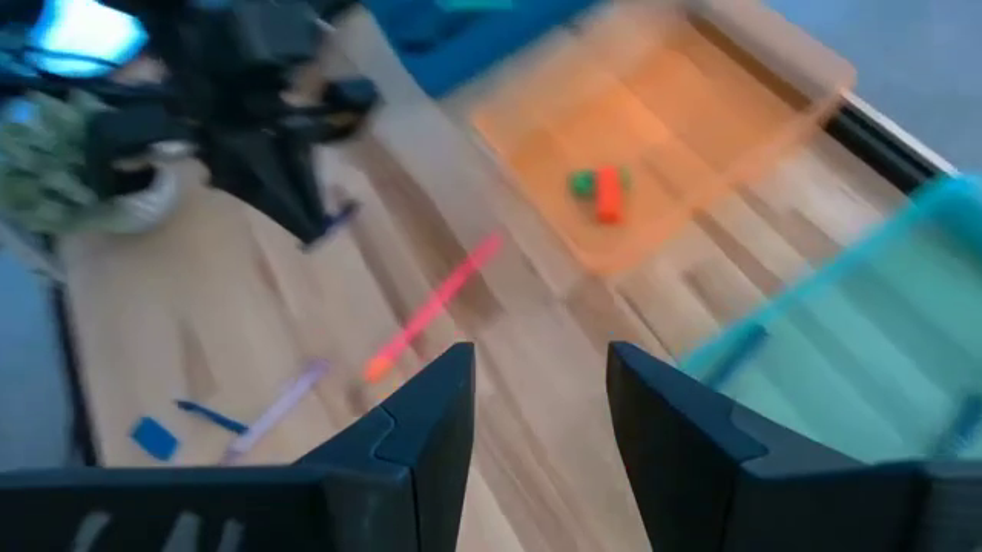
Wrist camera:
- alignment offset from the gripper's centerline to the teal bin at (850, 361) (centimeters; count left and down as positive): [-24.9, 13.1]
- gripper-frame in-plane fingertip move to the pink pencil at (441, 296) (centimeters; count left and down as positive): [6.6, 12.1]
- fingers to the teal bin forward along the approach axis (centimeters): 22.5
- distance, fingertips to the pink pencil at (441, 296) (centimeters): 35.1
